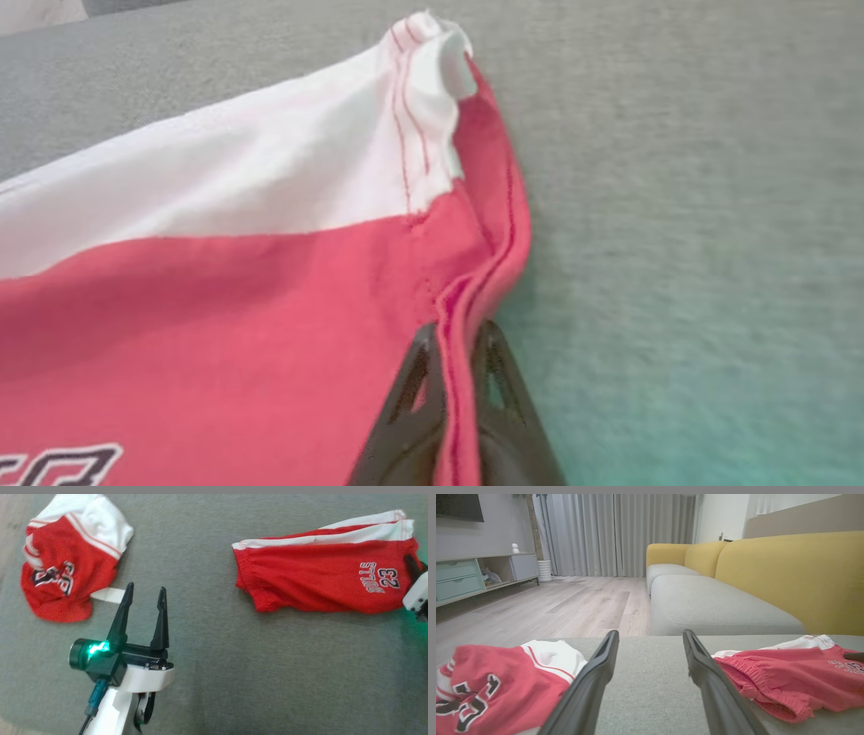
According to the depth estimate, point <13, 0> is 1137 millimeters from the camera.
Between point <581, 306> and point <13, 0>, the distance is 1413 millimeters.
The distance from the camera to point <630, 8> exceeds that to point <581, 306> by 50 millimeters.
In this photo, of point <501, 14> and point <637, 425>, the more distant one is point <501, 14>.
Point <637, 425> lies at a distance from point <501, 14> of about 125 millimeters.
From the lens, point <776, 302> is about 103 millimeters away.
